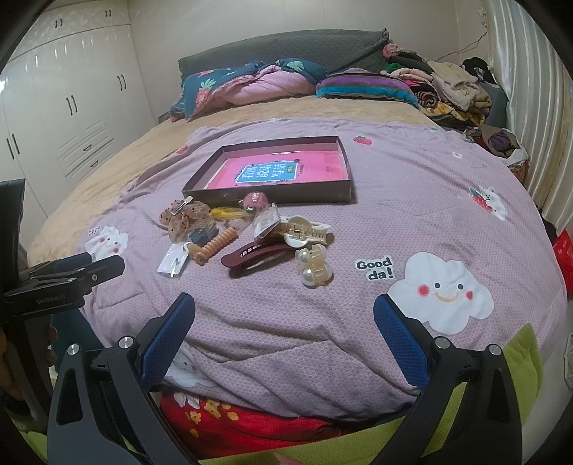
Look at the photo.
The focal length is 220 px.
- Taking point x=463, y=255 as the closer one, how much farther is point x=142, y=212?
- 0.19m
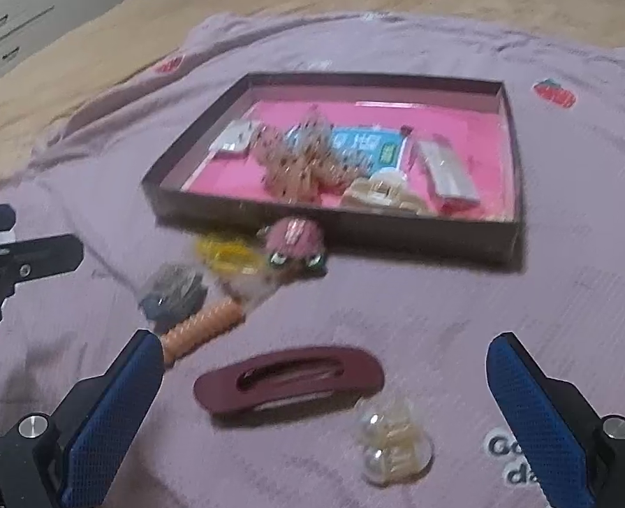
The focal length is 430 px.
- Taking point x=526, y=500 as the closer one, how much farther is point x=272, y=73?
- 0.31m
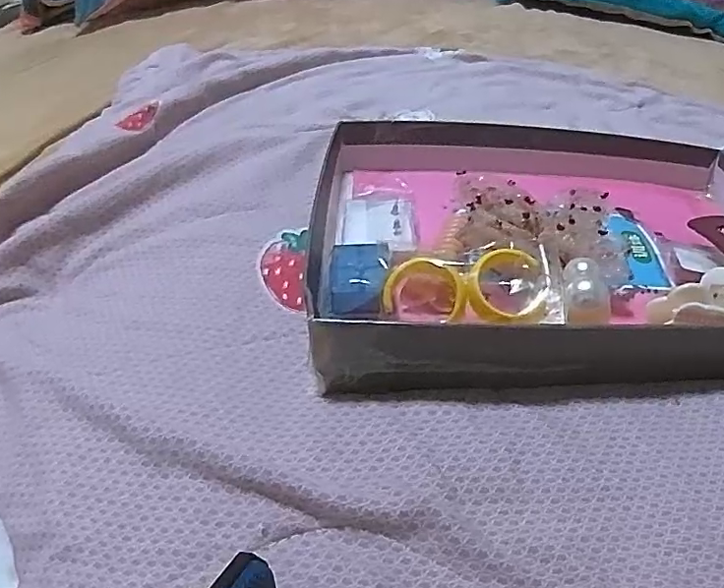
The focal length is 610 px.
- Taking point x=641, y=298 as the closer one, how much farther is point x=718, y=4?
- 0.75m
